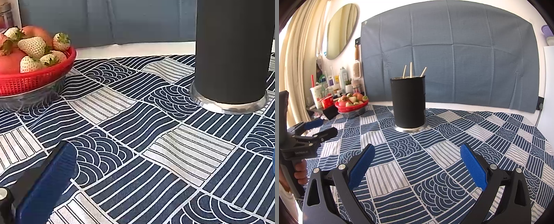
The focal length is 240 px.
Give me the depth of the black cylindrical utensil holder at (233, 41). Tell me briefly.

25.8 cm from the camera.

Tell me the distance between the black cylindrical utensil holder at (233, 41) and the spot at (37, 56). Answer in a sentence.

I'd say 26.1 cm.

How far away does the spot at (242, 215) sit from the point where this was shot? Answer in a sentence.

It's 17.8 cm away.

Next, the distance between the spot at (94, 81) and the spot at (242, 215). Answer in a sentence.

It comes to 30.8 cm.

